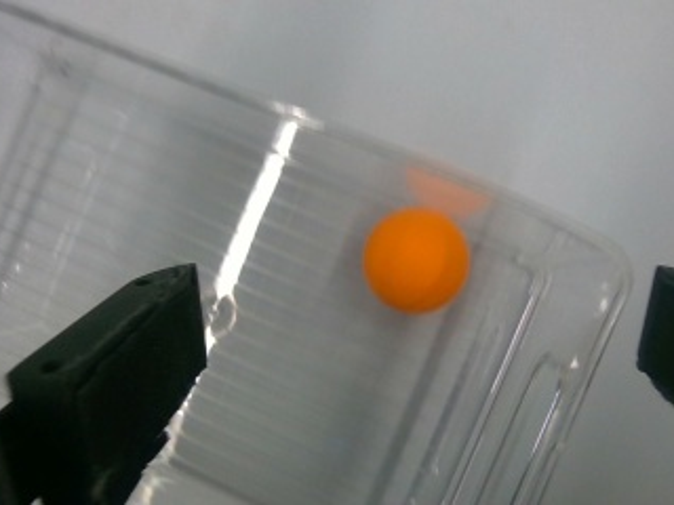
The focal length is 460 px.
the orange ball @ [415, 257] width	3.8 centimeters.
